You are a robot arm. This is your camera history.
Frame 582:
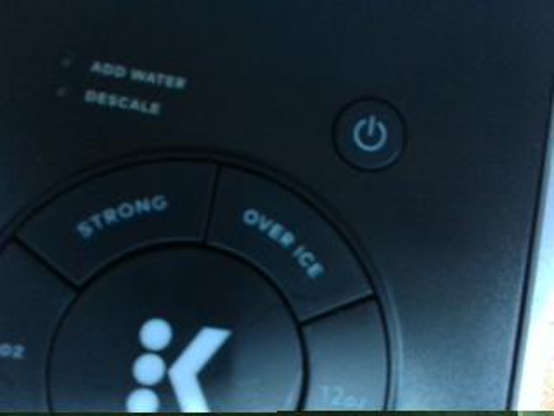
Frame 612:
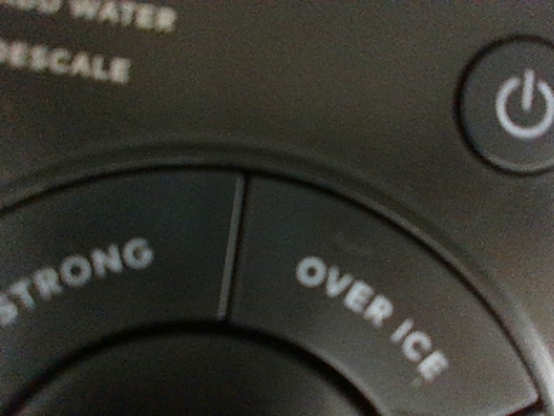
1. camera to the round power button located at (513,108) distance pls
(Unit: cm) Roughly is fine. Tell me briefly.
5 cm.
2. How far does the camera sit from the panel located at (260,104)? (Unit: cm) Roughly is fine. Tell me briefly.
Roughly 5 cm from the viewpoint.
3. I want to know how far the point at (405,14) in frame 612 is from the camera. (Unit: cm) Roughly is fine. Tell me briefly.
About 5 cm.
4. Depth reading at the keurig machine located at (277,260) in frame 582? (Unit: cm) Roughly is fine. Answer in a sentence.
I'd estimate 8 cm.
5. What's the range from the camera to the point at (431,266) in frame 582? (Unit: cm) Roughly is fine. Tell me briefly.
Close to 9 cm.
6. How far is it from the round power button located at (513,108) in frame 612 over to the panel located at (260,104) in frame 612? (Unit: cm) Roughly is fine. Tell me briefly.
Approximately 2 cm.
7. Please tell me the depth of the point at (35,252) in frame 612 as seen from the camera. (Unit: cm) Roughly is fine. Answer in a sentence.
The depth is 4 cm.
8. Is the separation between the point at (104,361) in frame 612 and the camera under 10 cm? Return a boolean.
true
